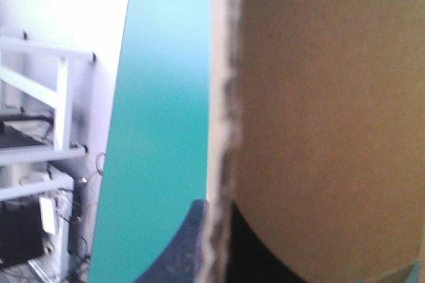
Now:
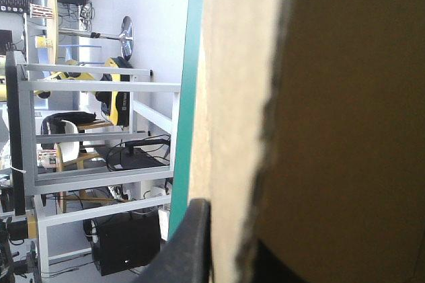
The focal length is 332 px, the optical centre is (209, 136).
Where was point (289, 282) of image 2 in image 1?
on the gripper
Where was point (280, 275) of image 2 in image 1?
on the gripper
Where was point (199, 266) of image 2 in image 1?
on the gripper
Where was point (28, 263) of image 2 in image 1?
out of view
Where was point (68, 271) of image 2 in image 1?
out of view
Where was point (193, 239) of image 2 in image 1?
on the gripper
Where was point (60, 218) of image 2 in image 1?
out of view
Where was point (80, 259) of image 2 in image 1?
out of view
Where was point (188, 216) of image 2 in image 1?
on the gripper
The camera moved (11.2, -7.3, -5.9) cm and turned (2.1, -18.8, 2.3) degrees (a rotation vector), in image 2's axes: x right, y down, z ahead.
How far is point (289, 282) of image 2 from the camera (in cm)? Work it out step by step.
Same point in image 1: it moves with the camera, so can't triangulate
Depth ≈ 6.8 cm
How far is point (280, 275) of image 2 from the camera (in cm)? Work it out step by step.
Same point in image 1: it moves with the camera, so can't triangulate
Depth ≈ 7.1 cm
